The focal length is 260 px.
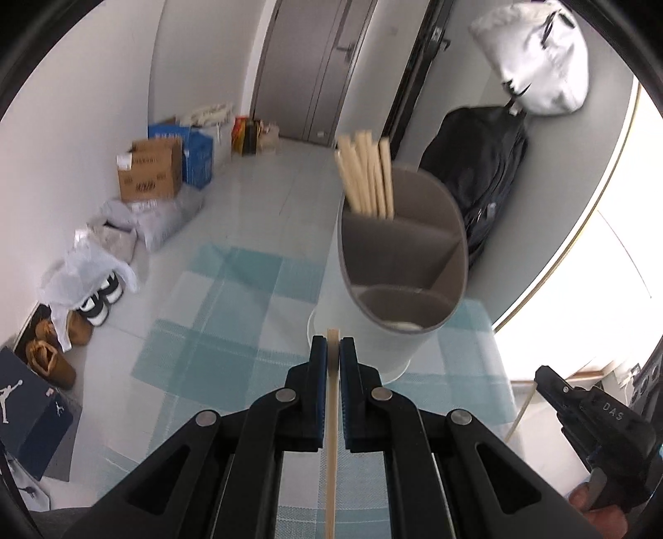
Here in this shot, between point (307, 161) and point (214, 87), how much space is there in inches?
36.64

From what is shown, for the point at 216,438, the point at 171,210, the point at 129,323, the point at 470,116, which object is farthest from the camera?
the point at 171,210

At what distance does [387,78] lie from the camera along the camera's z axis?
165.7 centimetres

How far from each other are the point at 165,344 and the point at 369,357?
192 millimetres

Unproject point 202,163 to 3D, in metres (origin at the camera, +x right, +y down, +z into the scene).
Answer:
(-0.648, -0.598, 1.066)

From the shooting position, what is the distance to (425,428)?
62mm

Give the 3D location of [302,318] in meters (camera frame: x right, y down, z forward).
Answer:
(-0.031, 0.038, 0.278)

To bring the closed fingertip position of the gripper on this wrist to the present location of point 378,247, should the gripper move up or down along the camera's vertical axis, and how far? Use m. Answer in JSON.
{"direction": "up", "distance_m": 0.062}

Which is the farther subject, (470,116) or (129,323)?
(129,323)

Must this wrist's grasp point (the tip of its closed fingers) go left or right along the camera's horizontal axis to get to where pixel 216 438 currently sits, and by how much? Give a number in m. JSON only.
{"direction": "left", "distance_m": 0.030}

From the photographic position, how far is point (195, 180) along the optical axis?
42.06 inches

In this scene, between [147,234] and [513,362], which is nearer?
[513,362]

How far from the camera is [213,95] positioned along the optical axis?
1.292m

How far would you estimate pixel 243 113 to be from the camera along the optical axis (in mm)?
1906

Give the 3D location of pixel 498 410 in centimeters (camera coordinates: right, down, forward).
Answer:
(21.0, 16.0, 24.1)

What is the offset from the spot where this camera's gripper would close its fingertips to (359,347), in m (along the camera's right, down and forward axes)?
(0.022, 0.013, 0.056)

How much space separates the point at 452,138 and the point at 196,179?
1147 mm

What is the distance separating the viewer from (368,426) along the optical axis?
64mm

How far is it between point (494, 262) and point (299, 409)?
52.8cm

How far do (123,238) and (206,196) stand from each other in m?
0.514

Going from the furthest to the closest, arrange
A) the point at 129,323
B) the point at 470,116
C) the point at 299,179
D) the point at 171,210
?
the point at 299,179, the point at 171,210, the point at 129,323, the point at 470,116

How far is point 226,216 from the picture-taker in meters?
1.058

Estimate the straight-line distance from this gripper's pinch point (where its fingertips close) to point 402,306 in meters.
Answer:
0.075

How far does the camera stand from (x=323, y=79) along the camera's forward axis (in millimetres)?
1736

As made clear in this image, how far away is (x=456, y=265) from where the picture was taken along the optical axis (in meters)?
0.196

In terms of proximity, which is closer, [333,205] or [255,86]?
[333,205]

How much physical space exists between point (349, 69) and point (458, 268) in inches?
92.47
